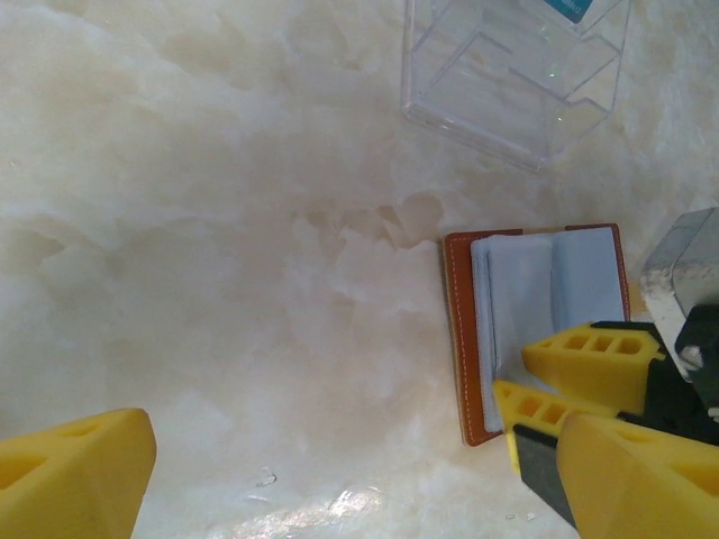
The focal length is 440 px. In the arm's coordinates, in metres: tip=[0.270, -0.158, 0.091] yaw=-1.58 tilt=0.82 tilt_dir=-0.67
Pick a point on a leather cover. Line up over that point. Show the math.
Leather cover: pixel (455, 244)
Going straight down, the gripper lands at: (234, 397)
Error right in the picture ≈ 0.102 m
Error up in the picture ≈ 0.067 m
Picture right, in the arm's axes = (cos(yaw), sin(yaw)) = (cos(-1.58), sin(-1.58)) = (-0.009, -1.000)
Picture up, in the arm's axes = (-sin(yaw), cos(yaw)) = (1.000, -0.009)
Move = error right × picture right + error up × picture up = 0.102 × (-0.009, -1.000) + 0.067 × (1.000, -0.009) = (0.066, -0.103) m
New position = tip + move = (0.270, -0.158) + (0.066, -0.103) = (0.336, -0.261) m
Length of the move = √(0.066² + (-0.103)²) = 0.122 m
Already lined up (within 0.02 m)? 0.122 ≥ 0.02, so no
